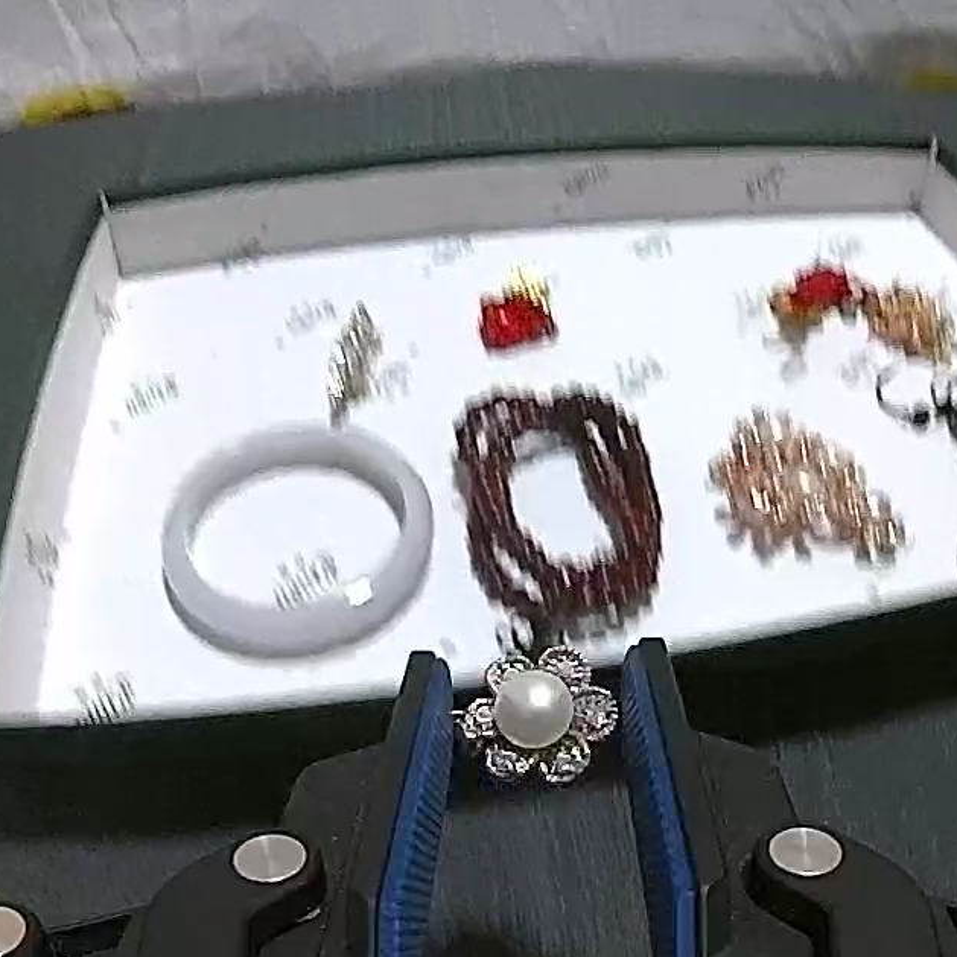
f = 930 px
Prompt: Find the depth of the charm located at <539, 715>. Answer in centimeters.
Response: 12.7 cm, roughly.

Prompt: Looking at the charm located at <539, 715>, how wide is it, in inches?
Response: Just about 0.8 in.

